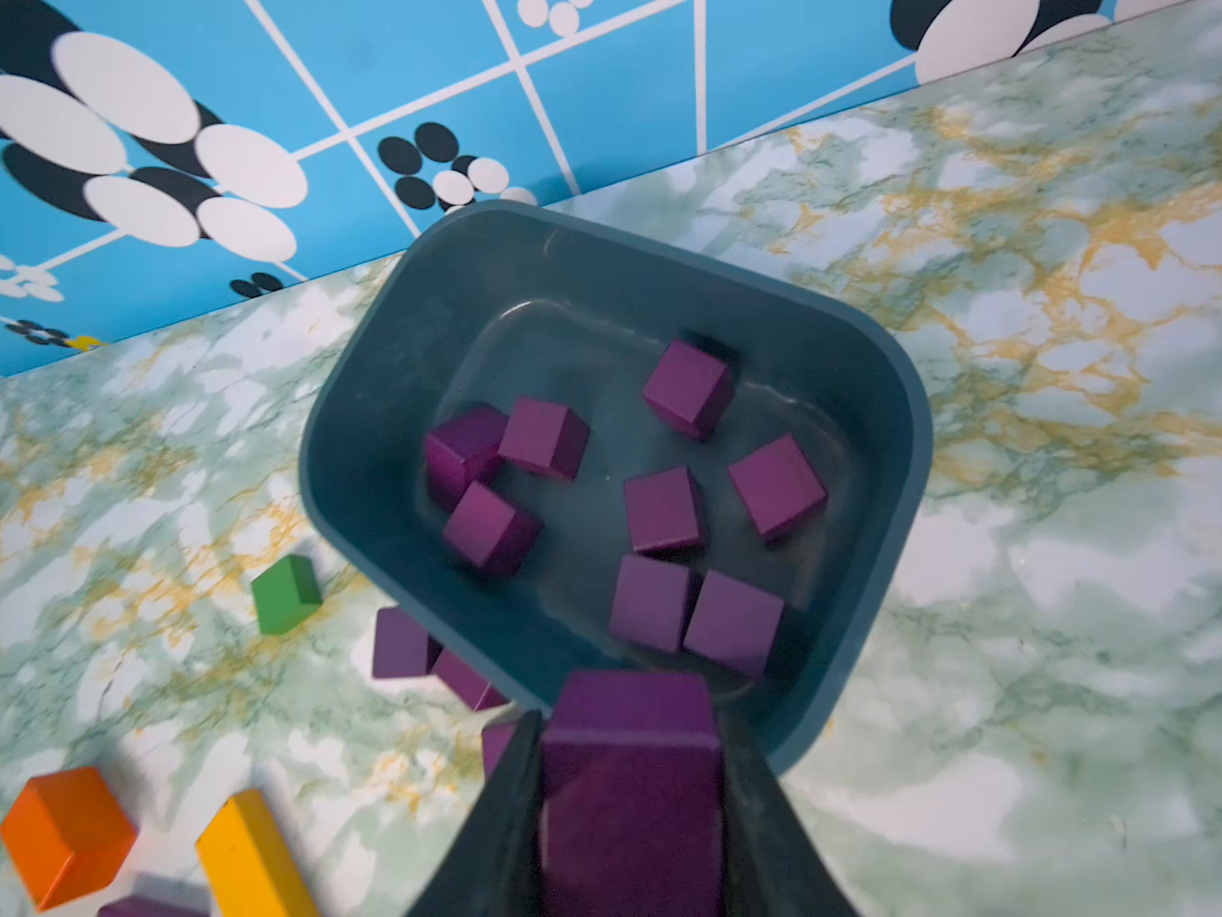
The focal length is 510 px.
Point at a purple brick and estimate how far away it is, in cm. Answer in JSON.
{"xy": [547, 434], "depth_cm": 23.9}
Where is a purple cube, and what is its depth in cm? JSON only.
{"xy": [776, 482], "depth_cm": 20.2}
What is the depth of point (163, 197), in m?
0.319
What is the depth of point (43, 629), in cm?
33.8
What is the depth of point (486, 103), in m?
0.280
